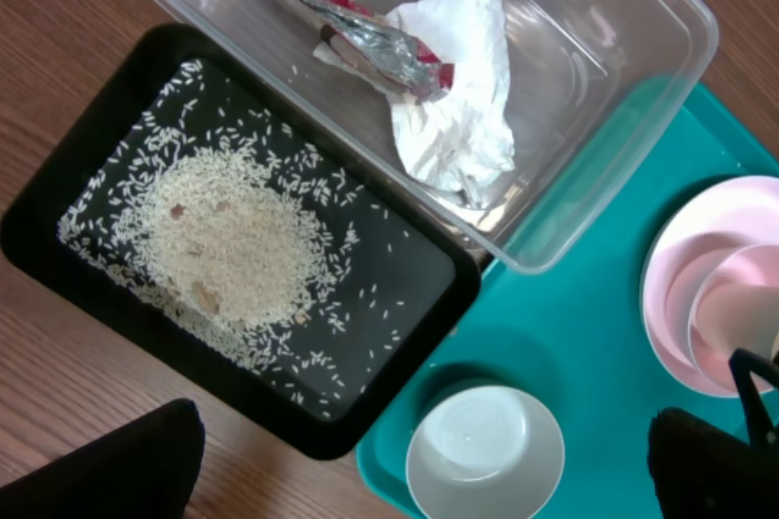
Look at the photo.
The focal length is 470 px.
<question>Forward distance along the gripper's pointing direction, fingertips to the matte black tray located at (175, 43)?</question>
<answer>27.8 cm</answer>
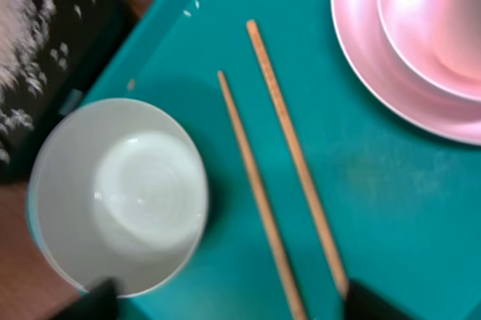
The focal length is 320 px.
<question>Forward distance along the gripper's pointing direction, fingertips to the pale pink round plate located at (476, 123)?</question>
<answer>11.1 cm</answer>
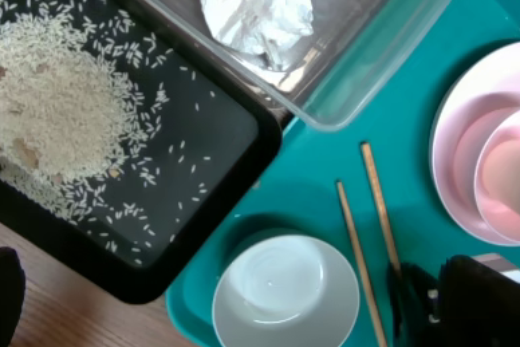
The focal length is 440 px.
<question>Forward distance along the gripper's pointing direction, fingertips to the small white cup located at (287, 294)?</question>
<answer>21.0 cm</answer>
